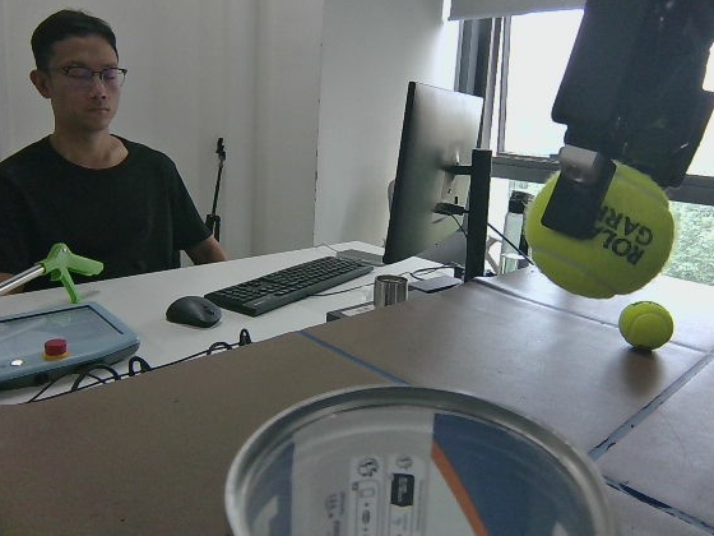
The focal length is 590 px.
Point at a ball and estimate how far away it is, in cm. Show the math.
Pixel: (645, 322)
Endpoints: (645, 301), (645, 349)
Apparent size = 349 − 301 = 48 px
True size ≈ 6.2 cm
Distance = focal length × true size ÷ apparent size = 590 × 6.2 ÷ 48 = 76.2 cm
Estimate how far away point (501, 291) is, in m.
1.048
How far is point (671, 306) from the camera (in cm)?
101.1
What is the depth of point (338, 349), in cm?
74.5
